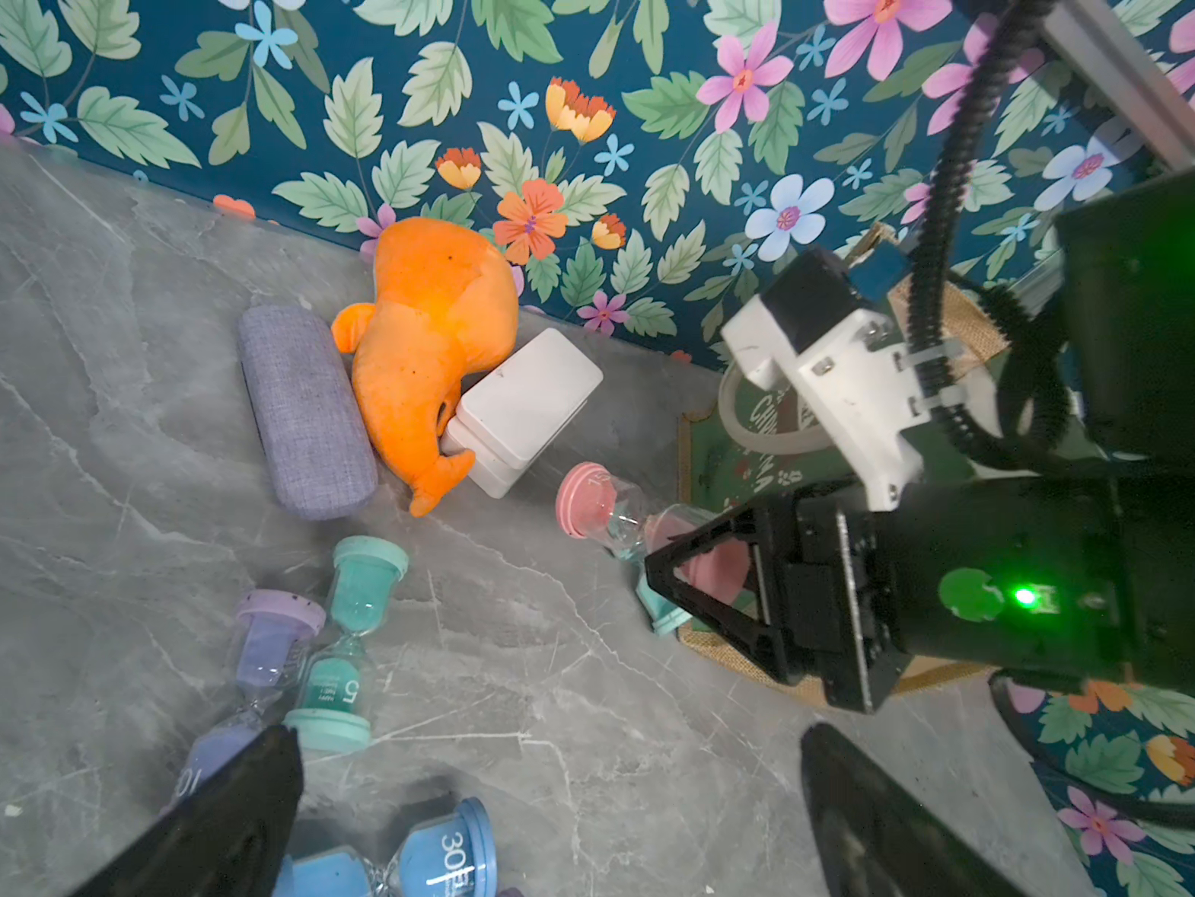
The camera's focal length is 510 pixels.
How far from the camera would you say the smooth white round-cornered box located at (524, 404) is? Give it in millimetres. About 390 mm.
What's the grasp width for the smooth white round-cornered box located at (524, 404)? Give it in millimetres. About 67 mm.
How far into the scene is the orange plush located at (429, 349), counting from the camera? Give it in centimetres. About 36.1 cm.
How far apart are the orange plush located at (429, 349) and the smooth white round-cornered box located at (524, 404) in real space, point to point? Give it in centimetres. About 7.9 cm.
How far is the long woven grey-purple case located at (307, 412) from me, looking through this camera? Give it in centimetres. About 32.1 cm.
